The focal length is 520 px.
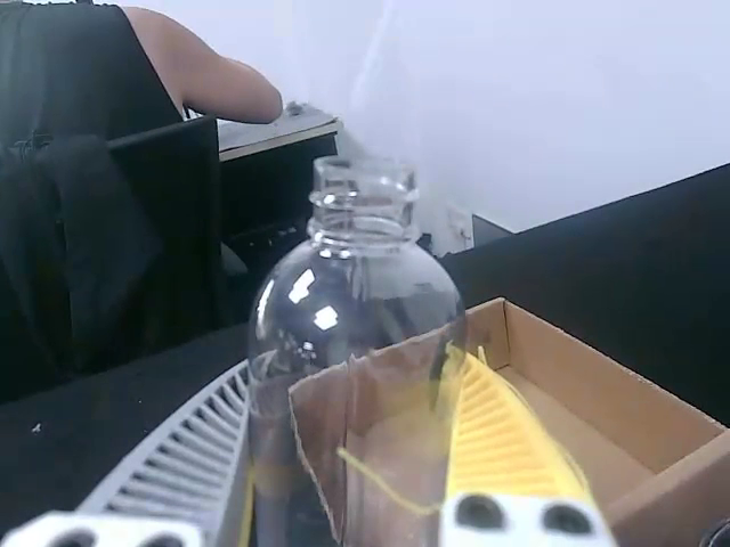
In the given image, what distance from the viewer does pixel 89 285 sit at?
59.1 cm

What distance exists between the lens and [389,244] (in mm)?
98

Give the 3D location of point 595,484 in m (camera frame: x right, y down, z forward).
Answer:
(0.121, 0.108, 0.257)

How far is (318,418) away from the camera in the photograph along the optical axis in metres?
0.095

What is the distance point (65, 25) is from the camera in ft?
2.171

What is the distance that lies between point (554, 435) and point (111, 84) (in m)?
0.667

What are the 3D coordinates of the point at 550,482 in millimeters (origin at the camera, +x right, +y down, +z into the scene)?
(32, 35, 83)

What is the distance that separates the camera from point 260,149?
1.568 metres

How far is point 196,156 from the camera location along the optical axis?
68.0 centimetres

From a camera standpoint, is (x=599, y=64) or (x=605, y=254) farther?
(x=599, y=64)

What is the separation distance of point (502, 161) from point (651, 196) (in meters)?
0.654

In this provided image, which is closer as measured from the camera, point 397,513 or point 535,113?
point 397,513

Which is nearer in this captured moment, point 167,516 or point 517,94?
point 167,516

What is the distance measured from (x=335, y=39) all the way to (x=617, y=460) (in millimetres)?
1575

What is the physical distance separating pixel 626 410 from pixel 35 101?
2.339ft

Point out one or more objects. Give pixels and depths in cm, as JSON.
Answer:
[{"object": "cardboard box", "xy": [570, 389], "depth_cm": 29.2}, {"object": "bottle", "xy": [355, 343], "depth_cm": 9.4}]

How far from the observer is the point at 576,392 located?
0.289m

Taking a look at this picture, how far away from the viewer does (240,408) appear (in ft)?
0.335
